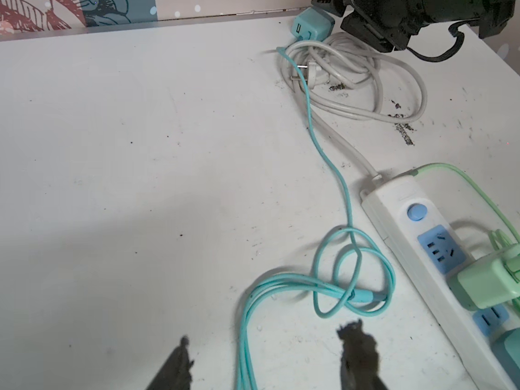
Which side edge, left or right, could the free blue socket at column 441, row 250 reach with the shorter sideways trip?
right
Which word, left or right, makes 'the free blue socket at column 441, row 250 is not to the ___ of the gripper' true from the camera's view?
left
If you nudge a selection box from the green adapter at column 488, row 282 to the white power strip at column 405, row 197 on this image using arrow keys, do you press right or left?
left
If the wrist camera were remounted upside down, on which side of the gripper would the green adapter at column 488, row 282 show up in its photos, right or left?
left
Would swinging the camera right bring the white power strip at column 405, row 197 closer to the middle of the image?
yes
